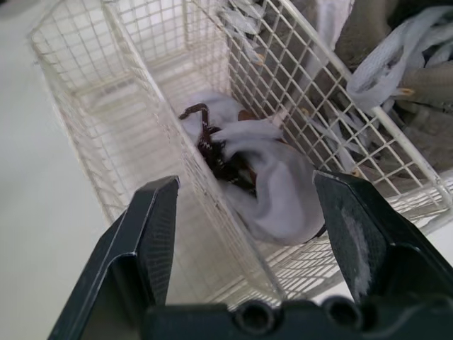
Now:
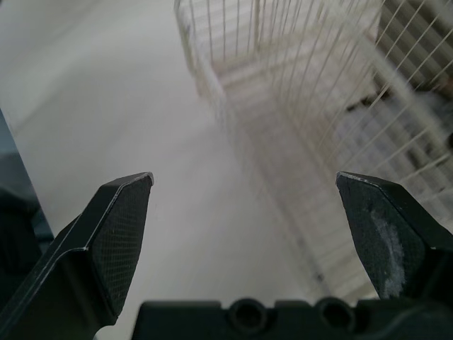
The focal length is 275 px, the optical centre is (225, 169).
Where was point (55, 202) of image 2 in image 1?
out of view
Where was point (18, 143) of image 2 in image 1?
out of view
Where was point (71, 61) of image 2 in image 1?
out of view
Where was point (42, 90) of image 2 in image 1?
out of view
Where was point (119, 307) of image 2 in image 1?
on the gripper
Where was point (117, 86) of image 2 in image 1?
out of view
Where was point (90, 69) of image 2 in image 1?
out of view
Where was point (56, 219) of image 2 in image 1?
out of view
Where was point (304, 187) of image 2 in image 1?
hidden
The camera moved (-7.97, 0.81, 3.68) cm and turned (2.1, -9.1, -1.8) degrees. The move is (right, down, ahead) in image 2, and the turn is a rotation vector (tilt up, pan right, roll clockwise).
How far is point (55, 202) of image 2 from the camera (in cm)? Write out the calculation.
In image 1: out of view, so can't triangulate
Estimated depth ≈ 26.0 cm
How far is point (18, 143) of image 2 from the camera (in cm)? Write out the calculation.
In image 1: out of view, so can't triangulate
Estimated depth ≈ 28.2 cm
